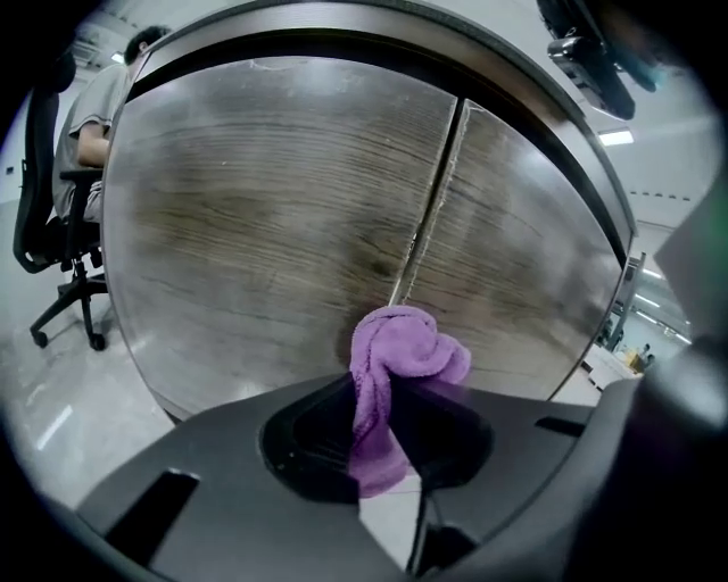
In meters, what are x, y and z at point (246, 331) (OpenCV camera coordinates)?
(-0.095, 0.033, 0.117)

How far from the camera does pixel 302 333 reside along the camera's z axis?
11.9 centimetres

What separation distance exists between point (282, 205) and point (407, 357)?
11.2 cm

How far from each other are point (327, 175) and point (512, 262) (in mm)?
140

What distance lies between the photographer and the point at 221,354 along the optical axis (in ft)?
0.411

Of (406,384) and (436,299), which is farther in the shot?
(436,299)

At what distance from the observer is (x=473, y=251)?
103mm

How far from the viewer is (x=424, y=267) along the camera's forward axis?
106 mm

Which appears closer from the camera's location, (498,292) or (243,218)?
(243,218)

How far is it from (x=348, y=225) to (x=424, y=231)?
0.046 metres

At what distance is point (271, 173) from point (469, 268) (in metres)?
0.139

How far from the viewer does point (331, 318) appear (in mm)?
116

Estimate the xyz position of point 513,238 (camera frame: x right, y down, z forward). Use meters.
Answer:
(0.107, -0.037, 0.100)

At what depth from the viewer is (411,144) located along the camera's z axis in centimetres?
8.0

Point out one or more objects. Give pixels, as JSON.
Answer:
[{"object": "office chair", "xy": [55, 239]}]

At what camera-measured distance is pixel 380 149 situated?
0.080 meters

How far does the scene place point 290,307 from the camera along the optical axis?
0.111 m

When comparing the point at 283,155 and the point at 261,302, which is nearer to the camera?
the point at 283,155
